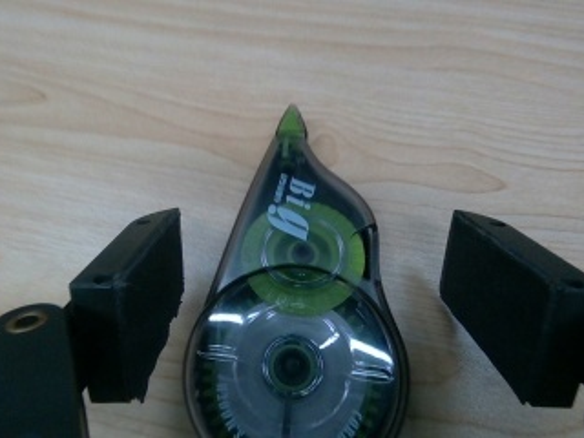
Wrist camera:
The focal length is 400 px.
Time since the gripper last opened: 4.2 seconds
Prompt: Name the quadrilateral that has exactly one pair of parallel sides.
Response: A trapezoid (or trapezium).

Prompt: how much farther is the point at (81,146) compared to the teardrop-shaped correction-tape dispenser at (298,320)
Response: ~4.1 centimeters

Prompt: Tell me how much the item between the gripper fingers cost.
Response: I can't tell its price from the photo.

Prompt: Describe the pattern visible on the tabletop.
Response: It has a pale wood-grain pattern with wavy lines.

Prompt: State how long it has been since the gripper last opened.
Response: 4.2 seconds

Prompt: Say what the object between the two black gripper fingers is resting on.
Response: A light wood-grain surface.

